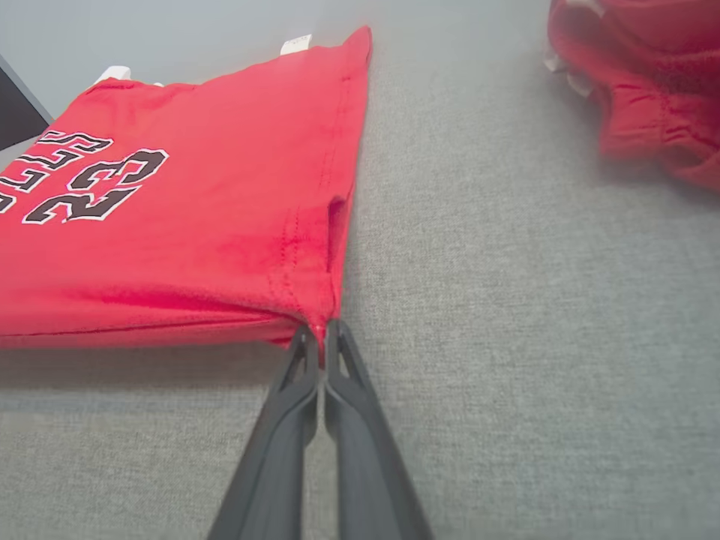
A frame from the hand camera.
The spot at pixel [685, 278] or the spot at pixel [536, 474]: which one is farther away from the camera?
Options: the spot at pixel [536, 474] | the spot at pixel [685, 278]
the spot at pixel [685, 278]

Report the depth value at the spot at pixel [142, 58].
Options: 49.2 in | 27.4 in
27.4 in

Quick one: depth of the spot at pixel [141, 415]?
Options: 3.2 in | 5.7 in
5.7 in

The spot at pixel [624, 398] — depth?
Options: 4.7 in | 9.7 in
4.7 in

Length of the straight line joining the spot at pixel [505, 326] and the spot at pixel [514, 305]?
0.4 in

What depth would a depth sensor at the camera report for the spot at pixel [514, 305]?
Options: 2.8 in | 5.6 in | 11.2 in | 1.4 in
5.6 in

